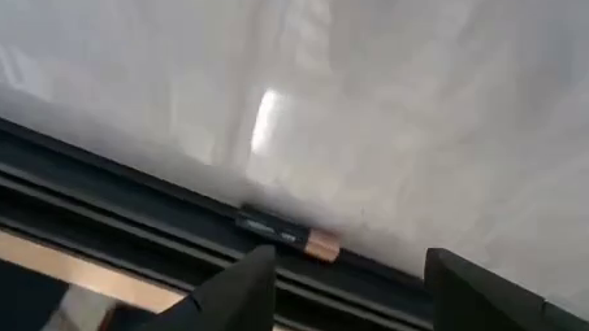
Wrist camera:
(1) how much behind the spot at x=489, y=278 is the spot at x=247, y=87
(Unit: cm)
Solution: 4.3 cm.
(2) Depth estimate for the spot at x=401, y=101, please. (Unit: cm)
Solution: 11.4 cm.
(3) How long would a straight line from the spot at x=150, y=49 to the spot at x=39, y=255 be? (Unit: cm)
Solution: 22.8 cm.
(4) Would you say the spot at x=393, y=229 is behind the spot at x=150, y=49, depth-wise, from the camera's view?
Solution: Yes.
